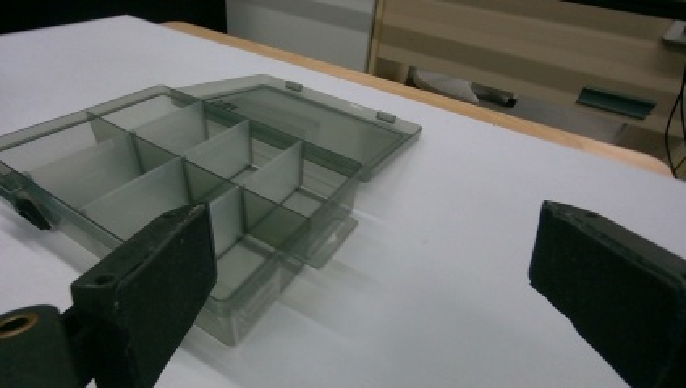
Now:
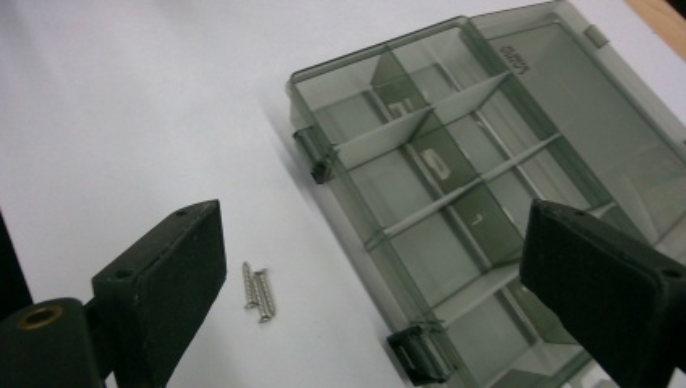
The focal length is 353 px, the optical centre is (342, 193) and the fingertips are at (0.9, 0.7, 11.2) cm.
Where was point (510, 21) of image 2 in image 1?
[221, 89]
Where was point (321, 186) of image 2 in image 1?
[49, 232]
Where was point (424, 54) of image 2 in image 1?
[140, 116]
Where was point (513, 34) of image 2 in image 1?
[227, 96]
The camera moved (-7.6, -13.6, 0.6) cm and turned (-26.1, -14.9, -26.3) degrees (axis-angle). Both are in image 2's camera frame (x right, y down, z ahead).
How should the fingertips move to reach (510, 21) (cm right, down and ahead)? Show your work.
Match in image 1: (221, 89)
Lens distortion: small
Corrected for the turn = (221, 89) rotated by (26.1, 14.9, 26.3) degrees = (411, -154)
Parallax in y = -154 - 21 = -175 px
Pixels from centre = -154 - 193 = -347 px
Depth = (focal length * move down - pixels from centre * move ahead) / parallax = (353 * (-13.6) - (-347) * 0.6) / (-175) = (-4800.8 - (-208.2)) / (-175) = -4592.6 / (-175) = 26.2 cm
Right of the camera ≈ 12.6 cm
Down from the camera ≈ -12.9 cm
Offset = (right, down, depth) - fingertips = (12.6, -12.9, 26.2) - (0.9, 0.7, 11.2) = (11.7, -13.6, 15.0) cm
Between the fingers? no
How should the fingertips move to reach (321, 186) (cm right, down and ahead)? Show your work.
Match in image 1: (49, 232)
Lens distortion: small
Corrected for the turn = (49, 232) rotated by (26.1, 14.9, 26.3) degrees = (199, -36)
Parallax in y = -36 - 186 = -222 px
Pixels from centre = -36 - 193 = -229 px
Depth = (focal length * move down - pixels from centre * move ahead) / parallax = (353 * (-13.6) - (-229) * 0.6) / (-222) = (-4800.8 - (-137.4)) / (-222) = -4663.4 / (-222) = 21.0 cm
Right of the camera = (x - centre x) * depth / focal length = (321 - 342) * 21.0 / 353 = -1.2 cm
Down from the camera = (y - centre y) * depth / focal length = (186 - 193) * 21.0 / 353 = -0.4 cm
Offset = (right, down, depth) - fingertips = (-1.2, -0.4, 21.0) - (0.9, 0.7, 11.2) = (-2.1, -1.1, 9.8) cm
Between the fingers? no
